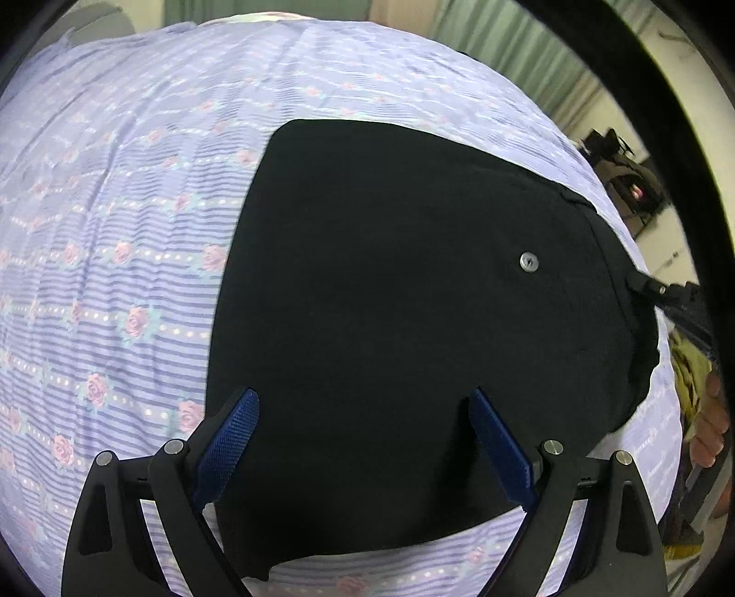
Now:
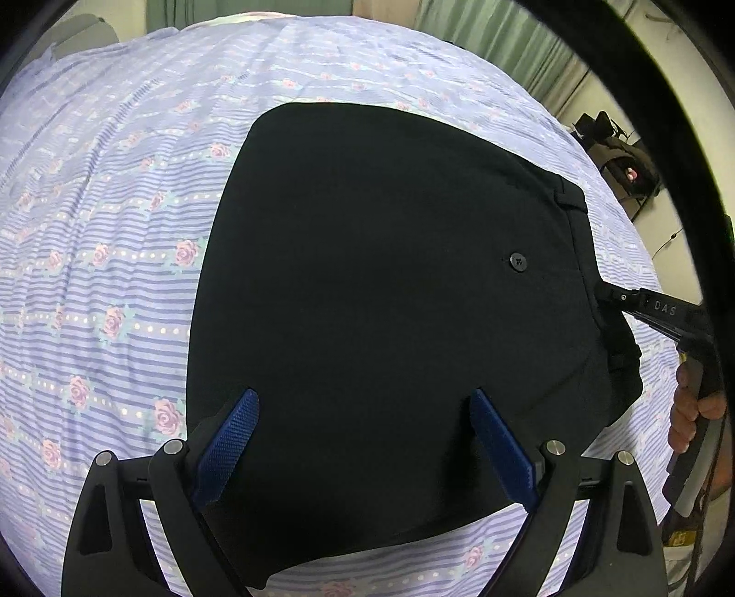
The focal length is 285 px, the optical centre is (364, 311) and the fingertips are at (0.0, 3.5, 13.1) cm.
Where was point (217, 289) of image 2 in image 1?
[240, 294]
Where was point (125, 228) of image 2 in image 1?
[148, 227]
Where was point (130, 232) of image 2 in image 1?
[153, 232]
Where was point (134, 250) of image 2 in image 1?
[158, 250]
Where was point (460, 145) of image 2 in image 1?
[477, 161]
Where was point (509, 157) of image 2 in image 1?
[521, 173]
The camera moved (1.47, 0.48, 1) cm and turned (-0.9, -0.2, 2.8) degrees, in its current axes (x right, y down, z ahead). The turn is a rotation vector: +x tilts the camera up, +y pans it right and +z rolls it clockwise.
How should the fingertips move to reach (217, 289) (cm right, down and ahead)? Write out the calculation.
Match in image 1: (240, 294)
Lens distortion: too large to triangulate
Estimated depth ≈ 12.4 cm
Right of the camera ≈ -7.1 cm
Down from the camera ≈ -1.1 cm
Offset = (right, down, depth) − fingertips = (-7.1, -1.1, 12.4) − (0.0, 3.5, 13.1) = (-7.1, -4.6, -0.7) cm
Between the fingers? no
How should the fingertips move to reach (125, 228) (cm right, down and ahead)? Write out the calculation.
Match in image 1: (148, 227)
Lens distortion: too large to triangulate
Estimated depth ≈ 14.3 cm
Right of the camera ≈ -17.0 cm
Down from the camera ≈ -5.9 cm
Offset = (right, down, depth) − fingertips = (-17.0, -5.9, 14.3) − (0.0, 3.5, 13.1) = (-17.0, -9.4, 1.2) cm
Between the fingers? no
